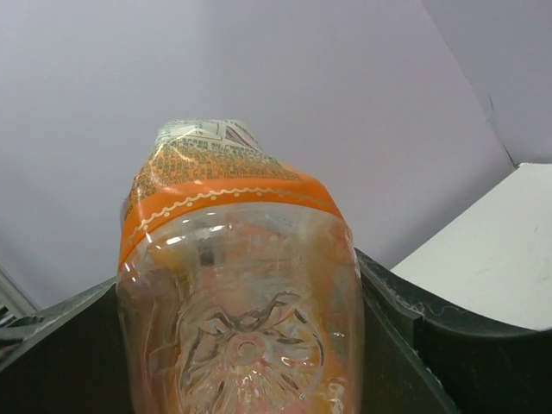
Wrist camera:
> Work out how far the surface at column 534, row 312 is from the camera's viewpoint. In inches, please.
About 20.4in.
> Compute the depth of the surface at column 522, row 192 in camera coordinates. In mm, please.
About 771mm.
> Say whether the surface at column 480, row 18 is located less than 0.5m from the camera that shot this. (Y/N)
N.
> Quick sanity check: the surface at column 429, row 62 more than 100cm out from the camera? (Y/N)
N.
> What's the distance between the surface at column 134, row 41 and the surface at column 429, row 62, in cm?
About 62.0cm.
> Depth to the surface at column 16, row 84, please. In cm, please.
About 66.2cm.
